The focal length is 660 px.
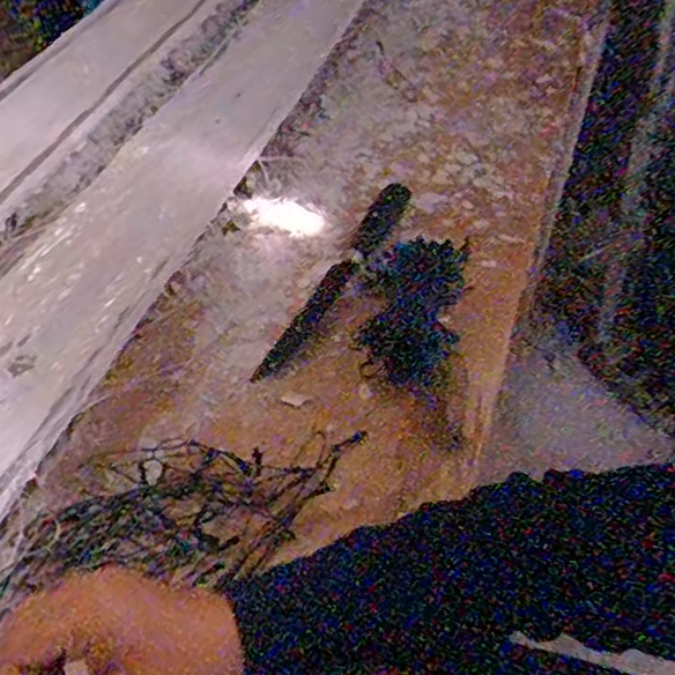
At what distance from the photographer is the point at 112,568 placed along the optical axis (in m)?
0.438

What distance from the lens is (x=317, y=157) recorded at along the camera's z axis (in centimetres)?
73.0

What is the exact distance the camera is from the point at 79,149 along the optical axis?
27.21 inches

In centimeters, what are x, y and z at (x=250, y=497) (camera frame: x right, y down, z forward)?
(-6.1, 11.2, 46.2)

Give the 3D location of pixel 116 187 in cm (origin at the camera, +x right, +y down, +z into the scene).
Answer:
(-21.4, -14.5, 63.8)

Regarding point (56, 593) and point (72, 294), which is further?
point (72, 294)

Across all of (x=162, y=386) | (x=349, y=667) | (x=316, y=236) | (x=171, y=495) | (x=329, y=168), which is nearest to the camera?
(x=349, y=667)

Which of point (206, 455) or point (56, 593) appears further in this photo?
point (206, 455)

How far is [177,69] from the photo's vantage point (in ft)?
2.697

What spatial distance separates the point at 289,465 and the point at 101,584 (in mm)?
146

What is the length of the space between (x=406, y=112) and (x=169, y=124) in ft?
0.896

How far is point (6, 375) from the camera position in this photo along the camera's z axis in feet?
1.577

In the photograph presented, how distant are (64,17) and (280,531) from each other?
1.166m

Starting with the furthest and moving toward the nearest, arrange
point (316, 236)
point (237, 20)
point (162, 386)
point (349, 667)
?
point (237, 20) > point (316, 236) > point (162, 386) > point (349, 667)

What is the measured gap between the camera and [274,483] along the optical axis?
468mm

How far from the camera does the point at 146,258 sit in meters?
0.569

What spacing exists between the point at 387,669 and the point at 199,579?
132 millimetres

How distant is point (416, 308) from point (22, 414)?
313 millimetres

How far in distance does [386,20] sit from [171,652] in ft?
2.677

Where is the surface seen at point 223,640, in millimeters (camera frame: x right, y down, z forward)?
(-70, 186, 404)

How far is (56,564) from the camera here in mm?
442

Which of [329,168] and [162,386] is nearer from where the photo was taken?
[162,386]

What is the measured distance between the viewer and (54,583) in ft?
1.427
